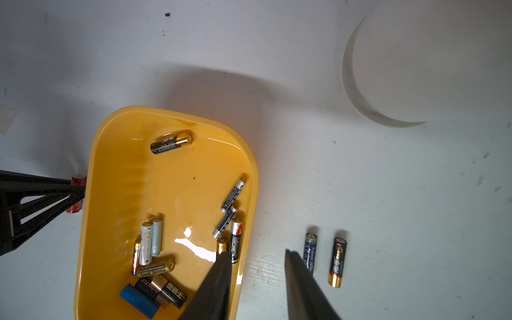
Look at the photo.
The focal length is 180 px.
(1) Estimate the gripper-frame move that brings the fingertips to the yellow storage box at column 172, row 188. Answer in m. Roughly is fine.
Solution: Left 0.11 m / down 0.05 m / forward 0.13 m
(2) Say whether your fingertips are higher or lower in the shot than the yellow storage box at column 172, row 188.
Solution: Lower
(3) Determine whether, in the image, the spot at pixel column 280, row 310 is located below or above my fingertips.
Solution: Below
